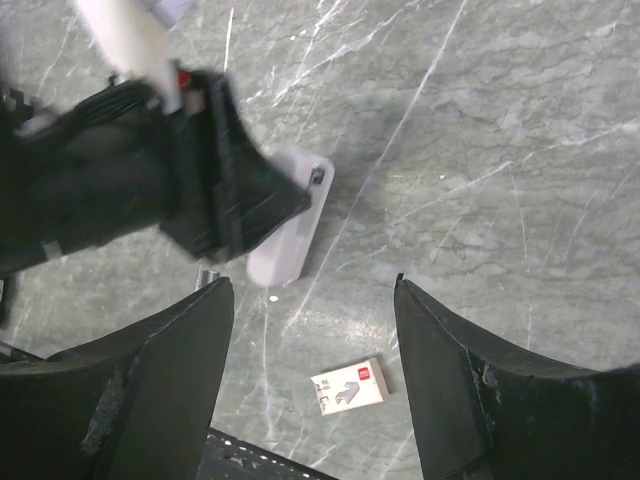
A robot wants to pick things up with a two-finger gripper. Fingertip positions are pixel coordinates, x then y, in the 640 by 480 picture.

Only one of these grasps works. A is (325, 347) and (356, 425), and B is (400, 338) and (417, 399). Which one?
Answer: A

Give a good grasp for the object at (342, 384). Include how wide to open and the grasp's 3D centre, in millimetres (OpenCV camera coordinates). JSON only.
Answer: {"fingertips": [[341, 351], [363, 415]], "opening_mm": 51, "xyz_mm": [20, 114, 309]}

